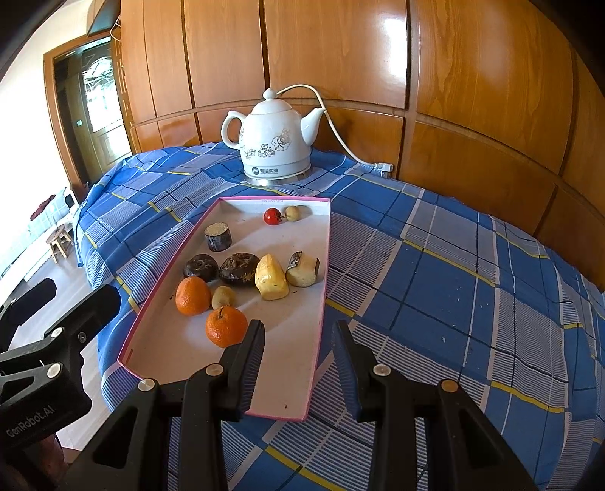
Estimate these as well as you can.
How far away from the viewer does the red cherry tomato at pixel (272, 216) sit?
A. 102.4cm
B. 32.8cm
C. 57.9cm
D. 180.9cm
B

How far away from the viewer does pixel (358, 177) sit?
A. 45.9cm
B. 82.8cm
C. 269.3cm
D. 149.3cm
A

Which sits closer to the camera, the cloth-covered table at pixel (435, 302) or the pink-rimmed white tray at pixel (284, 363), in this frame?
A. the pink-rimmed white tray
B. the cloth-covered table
A

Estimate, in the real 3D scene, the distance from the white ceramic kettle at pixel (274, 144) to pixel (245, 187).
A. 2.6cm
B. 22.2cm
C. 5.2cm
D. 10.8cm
D

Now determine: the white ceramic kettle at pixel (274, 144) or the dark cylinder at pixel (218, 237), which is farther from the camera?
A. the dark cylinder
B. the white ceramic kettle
B

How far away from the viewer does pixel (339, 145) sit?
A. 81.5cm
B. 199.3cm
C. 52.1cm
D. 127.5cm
C

